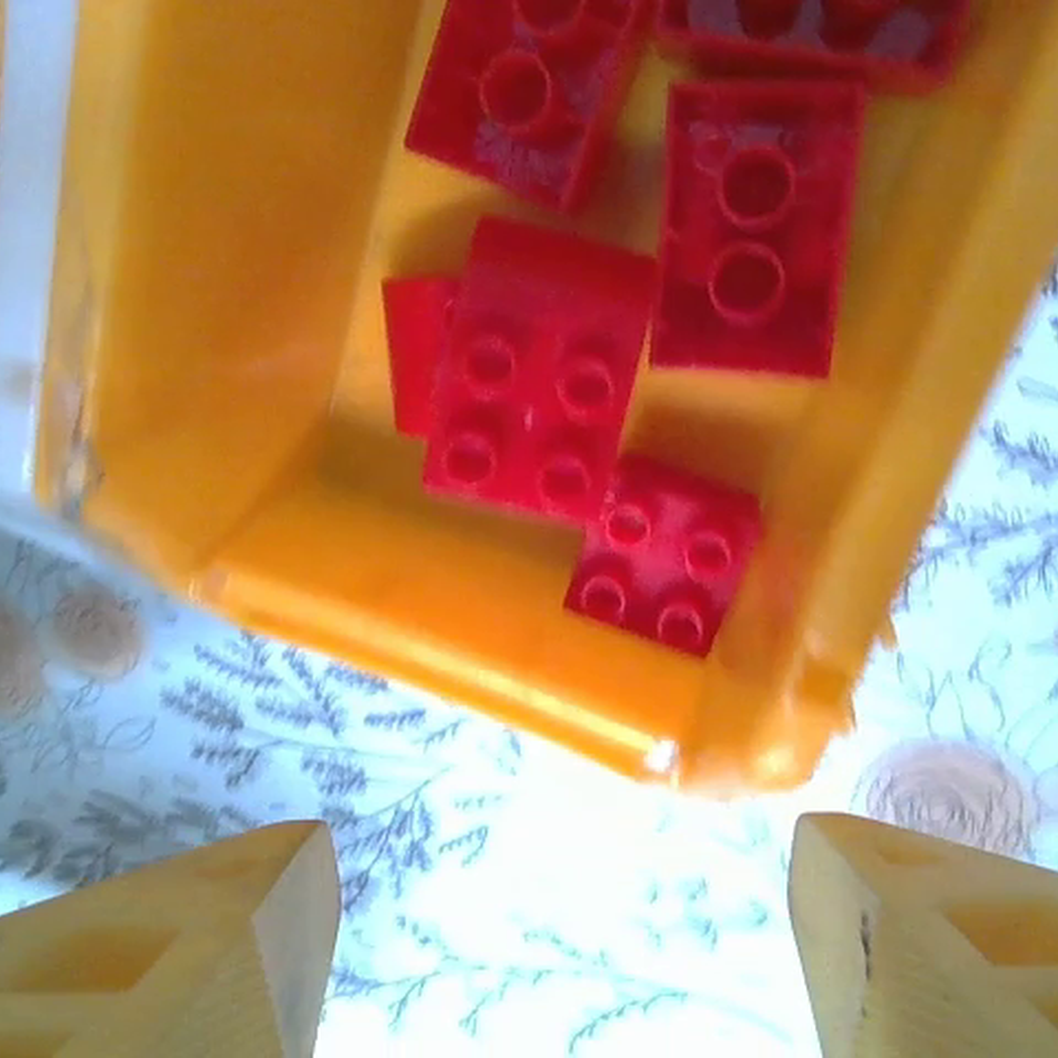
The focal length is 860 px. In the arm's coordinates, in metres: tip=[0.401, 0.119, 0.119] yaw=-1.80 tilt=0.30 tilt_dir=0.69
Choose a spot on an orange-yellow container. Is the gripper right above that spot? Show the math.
Orange-yellow container: pixel (417, 598)
Spot straight below the gripper: (657, 601)
Error right in the image ≈ -0.048 m
Error up in the image ≈ 0.001 m
Image right, in the arm's axes = (cos(yaw), sin(yaw)) = (cos(-1.80), sin(-1.80)) = (-0.227, -0.974)
Image up, in the arm's axes = (-sin(yaw), cos(yaw)) = (0.974, -0.227)
Move = error right * image right + error up * image up = -0.048 * (-0.227, -0.974) + 0.001 * (0.974, -0.227) = (0.012, 0.047) m
Goal = tip + move = (0.401, 0.119) + (0.012, 0.047) = (0.413, 0.166) m
Distance to move = sqrt(0.012^2 + 0.047^2) = 0.049 m
Lined up (within 0.02 m)? 0.049 >= 0.02, so no
